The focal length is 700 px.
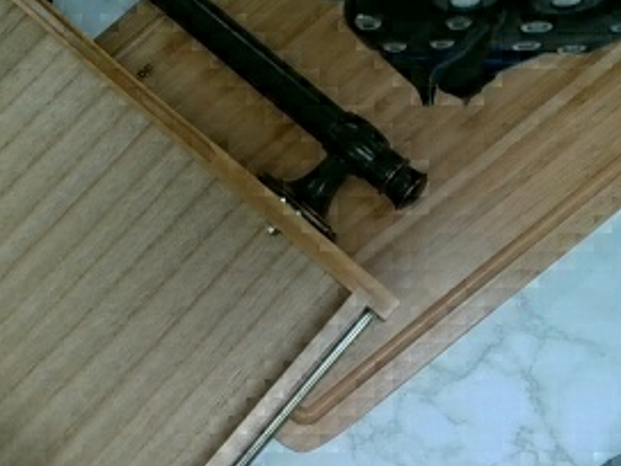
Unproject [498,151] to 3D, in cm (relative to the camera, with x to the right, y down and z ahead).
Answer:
(11.5, -4.9, 43.0)

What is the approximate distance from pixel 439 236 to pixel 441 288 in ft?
0.104

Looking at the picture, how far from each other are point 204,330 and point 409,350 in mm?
124

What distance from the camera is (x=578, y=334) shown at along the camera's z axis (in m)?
0.431

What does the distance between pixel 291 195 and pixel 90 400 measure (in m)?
0.186

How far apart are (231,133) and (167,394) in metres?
0.165

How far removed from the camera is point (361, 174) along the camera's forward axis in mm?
375

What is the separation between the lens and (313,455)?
0.439 m

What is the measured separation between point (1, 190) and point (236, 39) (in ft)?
0.595

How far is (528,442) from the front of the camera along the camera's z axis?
1.402 ft

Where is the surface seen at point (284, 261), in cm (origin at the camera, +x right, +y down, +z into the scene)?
(-1.6, 1.7, 42.3)

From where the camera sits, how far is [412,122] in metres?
0.438

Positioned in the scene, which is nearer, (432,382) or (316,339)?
(316,339)

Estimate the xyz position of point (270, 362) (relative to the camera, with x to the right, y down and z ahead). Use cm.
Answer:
(-2.4, 7.6, 41.7)

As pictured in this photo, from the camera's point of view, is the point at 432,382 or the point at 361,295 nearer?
the point at 361,295

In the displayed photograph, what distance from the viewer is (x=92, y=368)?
427 mm

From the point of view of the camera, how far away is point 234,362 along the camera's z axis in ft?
1.379

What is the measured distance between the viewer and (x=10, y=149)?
0.445 metres

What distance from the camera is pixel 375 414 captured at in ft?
1.439

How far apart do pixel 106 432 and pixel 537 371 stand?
0.262 meters
